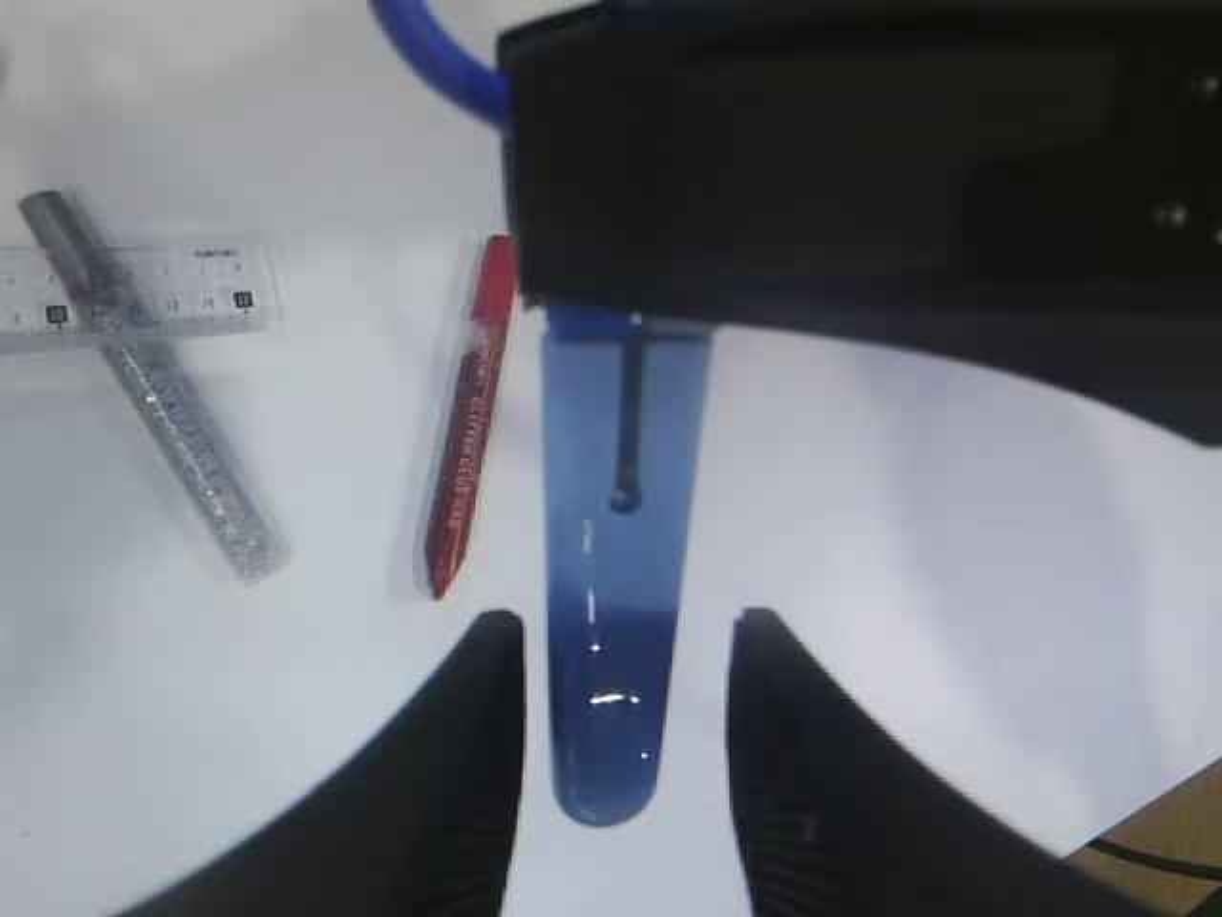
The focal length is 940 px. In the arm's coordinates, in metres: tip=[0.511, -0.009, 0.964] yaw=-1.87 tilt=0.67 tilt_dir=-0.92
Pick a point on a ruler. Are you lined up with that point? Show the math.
Ruler: pixel (197, 291)
Where the gripper would land if lowered straight down: (357, 619)
Gap right in the image: about -0.055 m
Gap up in the image: about 0.099 m
Image right, in the arm's axes = (cos(yaw), sin(yaw)) = (cos(-1.87), sin(-1.87)) = (-0.295, -0.956)
Image up, in the arm's axes = (-sin(yaw), cos(yaw)) = (0.956, -0.295)
Move = gap right * image right + gap up * image up = -0.055 * (-0.295, -0.956) + 0.099 * (0.956, -0.295) = (0.111, 0.023) m
Goal = tip + move = (0.511, -0.009) + (0.111, 0.023) = (0.622, 0.014) m
Distance to move = sqrt(0.111^2 + 0.023^2) = 0.113 m
Lined up (within 0.02 m)? 0.113 >= 0.02, so no
